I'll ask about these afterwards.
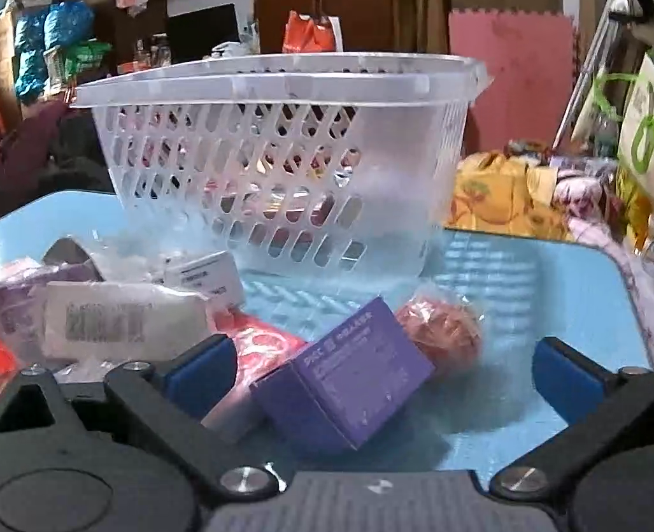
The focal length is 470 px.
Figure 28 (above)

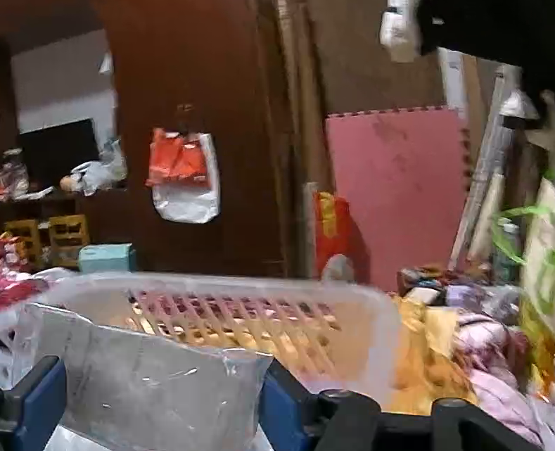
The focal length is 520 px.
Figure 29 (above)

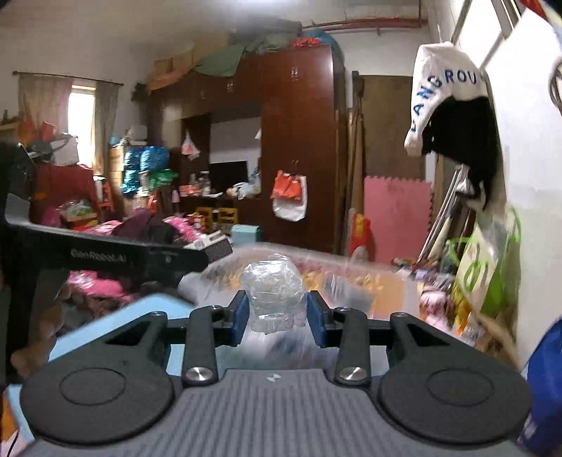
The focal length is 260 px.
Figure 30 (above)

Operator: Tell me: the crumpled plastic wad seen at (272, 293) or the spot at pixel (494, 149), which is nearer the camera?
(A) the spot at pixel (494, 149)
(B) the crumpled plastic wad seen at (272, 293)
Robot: B
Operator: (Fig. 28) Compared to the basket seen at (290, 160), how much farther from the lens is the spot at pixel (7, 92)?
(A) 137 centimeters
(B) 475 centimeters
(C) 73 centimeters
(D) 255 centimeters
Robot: D
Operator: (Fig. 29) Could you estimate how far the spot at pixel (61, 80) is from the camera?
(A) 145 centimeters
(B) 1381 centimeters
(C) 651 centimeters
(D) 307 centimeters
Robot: D
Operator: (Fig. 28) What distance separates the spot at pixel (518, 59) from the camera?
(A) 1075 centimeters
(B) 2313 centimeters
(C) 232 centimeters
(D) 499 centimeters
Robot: C
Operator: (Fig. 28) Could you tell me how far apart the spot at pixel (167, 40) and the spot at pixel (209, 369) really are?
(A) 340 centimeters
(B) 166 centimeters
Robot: A
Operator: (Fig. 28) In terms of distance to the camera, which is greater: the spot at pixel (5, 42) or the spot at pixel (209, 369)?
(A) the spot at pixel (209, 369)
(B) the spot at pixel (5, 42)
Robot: B
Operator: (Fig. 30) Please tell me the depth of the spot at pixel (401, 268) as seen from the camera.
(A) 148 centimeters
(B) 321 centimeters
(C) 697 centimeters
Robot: A
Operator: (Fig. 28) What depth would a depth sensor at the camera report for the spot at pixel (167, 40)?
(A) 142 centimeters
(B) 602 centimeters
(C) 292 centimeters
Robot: C
